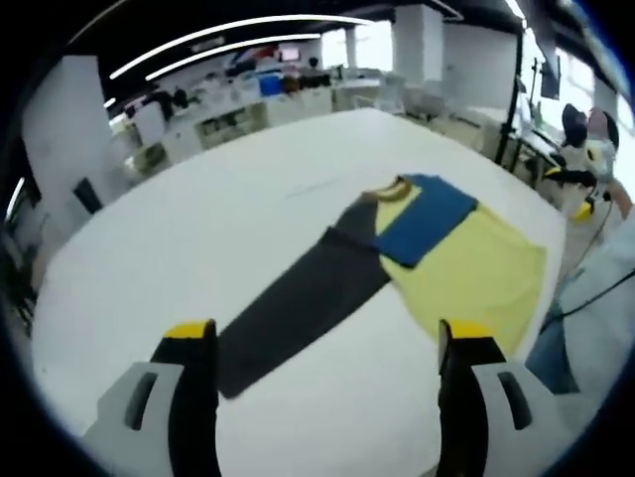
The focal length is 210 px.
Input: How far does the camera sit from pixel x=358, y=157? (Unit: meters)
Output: ~0.61 m
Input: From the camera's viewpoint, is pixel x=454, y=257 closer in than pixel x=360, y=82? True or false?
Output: true
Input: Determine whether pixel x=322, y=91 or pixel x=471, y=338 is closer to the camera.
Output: pixel x=471, y=338
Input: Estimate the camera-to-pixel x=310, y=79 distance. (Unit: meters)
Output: ~2.02 m
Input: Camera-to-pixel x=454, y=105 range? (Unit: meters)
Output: ~3.46 m
